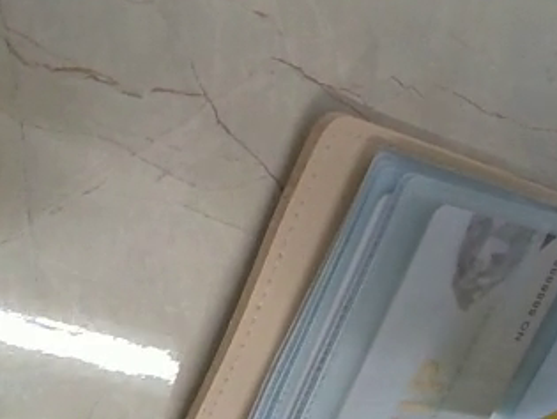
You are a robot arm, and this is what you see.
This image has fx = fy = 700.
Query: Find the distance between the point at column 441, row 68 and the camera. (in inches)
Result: 5.9 inches
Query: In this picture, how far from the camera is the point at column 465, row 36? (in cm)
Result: 15.1 centimeters
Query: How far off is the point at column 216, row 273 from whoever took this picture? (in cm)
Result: 14.2 centimeters
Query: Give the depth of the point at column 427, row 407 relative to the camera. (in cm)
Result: 17.7 centimeters
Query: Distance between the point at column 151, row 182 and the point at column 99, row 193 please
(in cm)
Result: 1.0 centimeters
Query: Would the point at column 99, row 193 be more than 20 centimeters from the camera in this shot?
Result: No
